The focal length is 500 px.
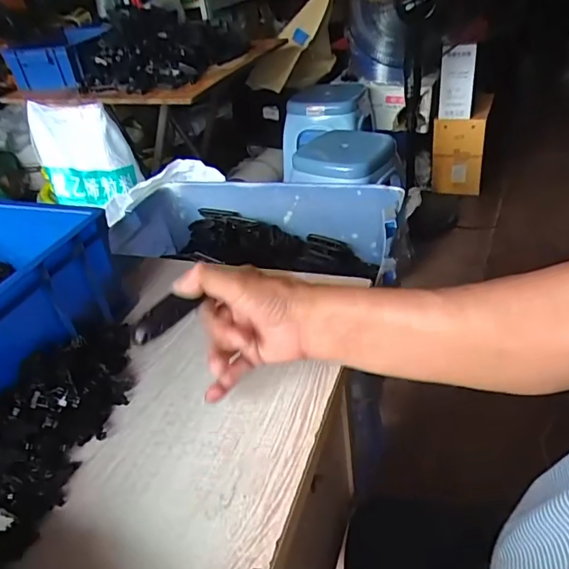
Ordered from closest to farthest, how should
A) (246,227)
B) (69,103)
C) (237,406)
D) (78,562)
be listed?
(78,562)
(237,406)
(246,227)
(69,103)

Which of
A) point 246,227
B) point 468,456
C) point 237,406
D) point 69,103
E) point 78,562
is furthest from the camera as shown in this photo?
point 69,103

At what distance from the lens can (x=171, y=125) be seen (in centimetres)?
198.3

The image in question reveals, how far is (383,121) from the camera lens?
7.012ft

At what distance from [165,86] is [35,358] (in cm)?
113.6

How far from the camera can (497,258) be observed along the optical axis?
1.937 m

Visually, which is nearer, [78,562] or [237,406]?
[78,562]

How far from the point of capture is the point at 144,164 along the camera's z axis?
1.807 meters

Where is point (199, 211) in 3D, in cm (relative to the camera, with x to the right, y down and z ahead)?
(-17.2, -14.7, 100.2)

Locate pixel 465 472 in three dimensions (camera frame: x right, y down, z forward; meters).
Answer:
(0.289, 0.299, 0.789)

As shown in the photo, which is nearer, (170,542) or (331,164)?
(170,542)

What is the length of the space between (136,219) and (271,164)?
5.052ft

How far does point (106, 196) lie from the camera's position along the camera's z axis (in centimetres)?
149.8

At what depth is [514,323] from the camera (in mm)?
358

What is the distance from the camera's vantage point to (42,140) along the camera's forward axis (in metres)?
1.447

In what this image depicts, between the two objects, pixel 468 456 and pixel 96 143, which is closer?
pixel 468 456

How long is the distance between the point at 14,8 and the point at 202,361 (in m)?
2.518

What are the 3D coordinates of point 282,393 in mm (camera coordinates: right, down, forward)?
(-2, 100, 455)

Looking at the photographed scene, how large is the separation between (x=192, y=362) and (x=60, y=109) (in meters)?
1.156

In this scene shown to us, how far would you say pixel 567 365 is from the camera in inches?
14.13

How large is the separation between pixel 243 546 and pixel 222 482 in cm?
5.4

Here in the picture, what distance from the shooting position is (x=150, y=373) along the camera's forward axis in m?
0.498

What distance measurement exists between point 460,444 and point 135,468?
22.53 inches
